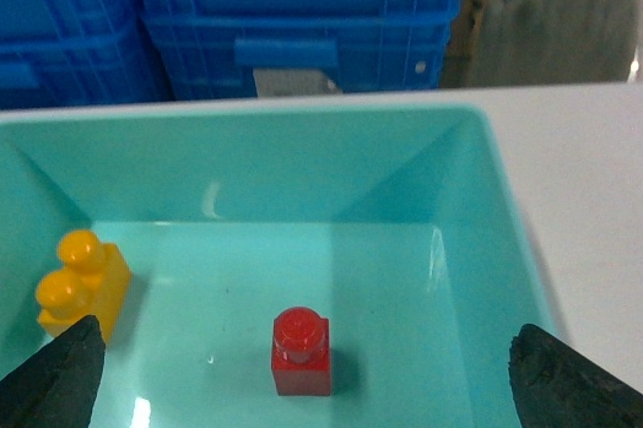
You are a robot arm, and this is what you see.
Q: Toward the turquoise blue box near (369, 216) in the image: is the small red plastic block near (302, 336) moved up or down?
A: up
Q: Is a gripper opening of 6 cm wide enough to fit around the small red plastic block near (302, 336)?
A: yes
